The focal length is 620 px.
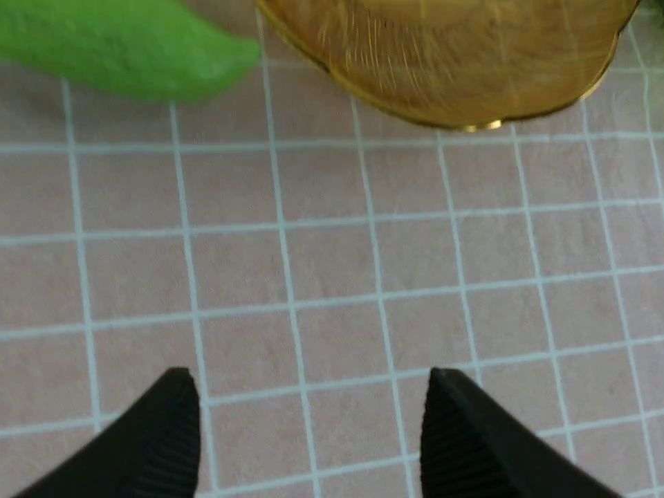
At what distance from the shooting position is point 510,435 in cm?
9.1

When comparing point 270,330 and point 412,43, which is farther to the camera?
point 412,43

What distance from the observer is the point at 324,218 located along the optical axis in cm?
32.2

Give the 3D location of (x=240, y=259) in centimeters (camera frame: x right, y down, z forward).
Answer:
(-4.5, 0.5, 30.4)

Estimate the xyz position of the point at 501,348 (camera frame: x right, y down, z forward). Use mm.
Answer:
(92, 55, 346)

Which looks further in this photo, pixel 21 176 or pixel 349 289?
pixel 349 289

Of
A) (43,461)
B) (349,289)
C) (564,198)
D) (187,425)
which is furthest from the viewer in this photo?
(564,198)

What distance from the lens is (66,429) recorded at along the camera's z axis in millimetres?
268

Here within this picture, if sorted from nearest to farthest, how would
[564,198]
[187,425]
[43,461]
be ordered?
[187,425]
[43,461]
[564,198]

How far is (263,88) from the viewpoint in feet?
1.048

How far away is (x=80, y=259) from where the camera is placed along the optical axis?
0.279 metres

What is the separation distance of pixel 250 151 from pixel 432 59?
0.123 metres

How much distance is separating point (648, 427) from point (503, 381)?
0.320 feet

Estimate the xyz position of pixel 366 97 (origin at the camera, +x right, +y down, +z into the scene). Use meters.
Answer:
(0.017, -0.073, 0.303)

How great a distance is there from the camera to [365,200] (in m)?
0.331

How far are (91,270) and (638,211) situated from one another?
322mm

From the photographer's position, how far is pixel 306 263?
31.5 cm

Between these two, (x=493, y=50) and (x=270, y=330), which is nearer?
(x=270, y=330)

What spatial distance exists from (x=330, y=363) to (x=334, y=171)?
3.89 inches

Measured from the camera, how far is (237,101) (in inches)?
12.36

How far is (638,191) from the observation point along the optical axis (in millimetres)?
400

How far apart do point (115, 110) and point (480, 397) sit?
245 mm

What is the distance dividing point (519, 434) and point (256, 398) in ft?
0.722
